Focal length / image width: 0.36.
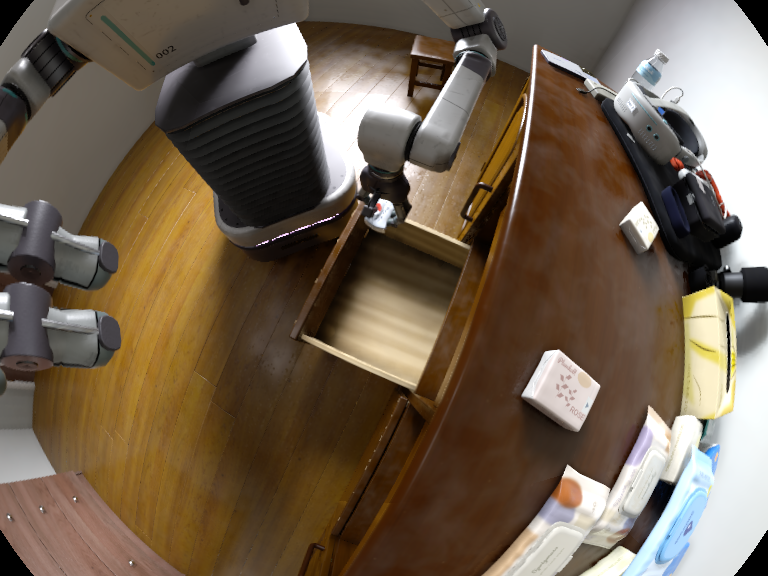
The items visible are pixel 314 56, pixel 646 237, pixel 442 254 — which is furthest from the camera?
pixel 314 56

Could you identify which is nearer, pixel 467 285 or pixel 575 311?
pixel 575 311

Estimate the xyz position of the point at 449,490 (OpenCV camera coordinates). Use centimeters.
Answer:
(5.8, 18.0, 19.2)

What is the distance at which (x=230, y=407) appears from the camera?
2.656ft

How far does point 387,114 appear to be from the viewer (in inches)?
12.00

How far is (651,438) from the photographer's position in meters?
0.18

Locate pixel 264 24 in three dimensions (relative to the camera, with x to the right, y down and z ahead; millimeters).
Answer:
(-199, -439, 271)

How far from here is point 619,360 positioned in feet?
0.74

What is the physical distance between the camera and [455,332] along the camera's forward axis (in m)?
0.62

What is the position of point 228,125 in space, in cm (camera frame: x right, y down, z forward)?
(-27.3, -28.5, 36.6)

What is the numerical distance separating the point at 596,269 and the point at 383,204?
17.16 inches

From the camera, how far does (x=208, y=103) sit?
0.31m

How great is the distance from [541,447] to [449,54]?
1.53 meters

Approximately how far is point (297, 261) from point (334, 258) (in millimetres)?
341

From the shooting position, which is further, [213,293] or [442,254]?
[213,293]

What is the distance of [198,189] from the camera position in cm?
104.1

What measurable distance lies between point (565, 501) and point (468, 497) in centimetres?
10.5

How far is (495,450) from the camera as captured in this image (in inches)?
7.97

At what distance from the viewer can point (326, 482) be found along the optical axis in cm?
75.7

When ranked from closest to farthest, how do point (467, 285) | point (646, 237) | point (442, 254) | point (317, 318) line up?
point (646, 237)
point (467, 285)
point (317, 318)
point (442, 254)

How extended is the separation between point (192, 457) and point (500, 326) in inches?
46.28

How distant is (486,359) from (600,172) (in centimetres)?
34.6

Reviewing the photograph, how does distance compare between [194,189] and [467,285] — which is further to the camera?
[194,189]
